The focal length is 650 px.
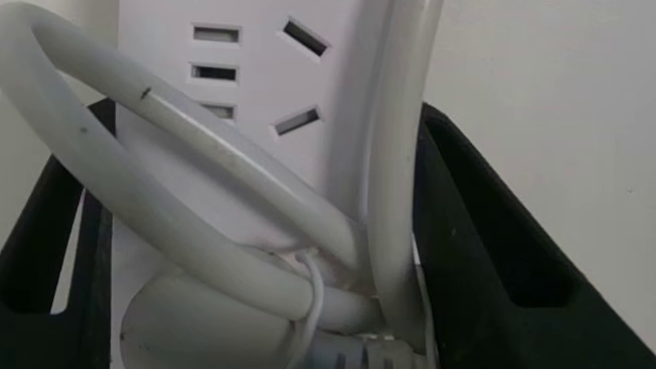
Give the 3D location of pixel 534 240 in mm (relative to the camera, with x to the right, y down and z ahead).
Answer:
(30, 8, 103)

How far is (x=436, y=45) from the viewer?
154 millimetres

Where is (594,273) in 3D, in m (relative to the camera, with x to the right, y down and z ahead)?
(0.066, 0.022, 0.181)

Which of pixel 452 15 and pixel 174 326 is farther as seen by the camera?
pixel 452 15

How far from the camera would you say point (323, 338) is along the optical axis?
11.7 cm

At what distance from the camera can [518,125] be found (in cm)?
16.4

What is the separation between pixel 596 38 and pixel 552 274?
80 mm

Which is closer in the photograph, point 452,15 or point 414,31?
point 414,31

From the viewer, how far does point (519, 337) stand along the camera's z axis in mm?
88

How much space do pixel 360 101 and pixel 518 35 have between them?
5.3cm

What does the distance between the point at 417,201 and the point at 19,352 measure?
72mm

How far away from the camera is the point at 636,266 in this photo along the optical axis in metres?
0.182

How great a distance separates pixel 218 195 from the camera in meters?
0.119

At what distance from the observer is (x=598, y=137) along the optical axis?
0.167 metres

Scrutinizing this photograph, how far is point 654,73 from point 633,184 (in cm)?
2.7

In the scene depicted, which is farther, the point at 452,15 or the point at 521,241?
the point at 452,15

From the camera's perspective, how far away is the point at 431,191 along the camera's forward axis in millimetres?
115

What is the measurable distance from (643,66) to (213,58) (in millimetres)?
102

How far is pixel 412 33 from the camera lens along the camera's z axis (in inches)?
4.35

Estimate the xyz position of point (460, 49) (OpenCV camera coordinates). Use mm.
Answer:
(30, -31, 155)

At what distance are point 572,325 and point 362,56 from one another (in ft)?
0.185
